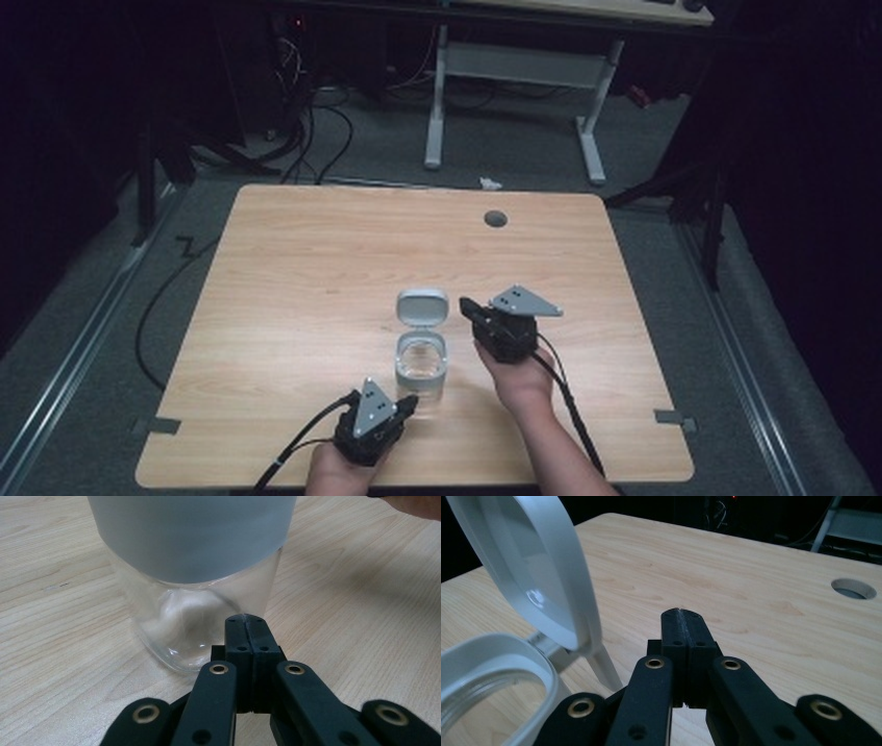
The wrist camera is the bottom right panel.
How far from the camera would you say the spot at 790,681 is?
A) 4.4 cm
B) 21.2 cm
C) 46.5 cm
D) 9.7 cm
B
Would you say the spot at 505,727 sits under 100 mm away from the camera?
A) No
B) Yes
A
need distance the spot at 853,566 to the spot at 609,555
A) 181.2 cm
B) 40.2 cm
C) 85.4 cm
B
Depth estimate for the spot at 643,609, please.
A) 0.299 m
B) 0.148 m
A
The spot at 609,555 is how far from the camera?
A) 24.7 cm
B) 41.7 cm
B
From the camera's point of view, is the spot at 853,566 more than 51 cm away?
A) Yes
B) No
B
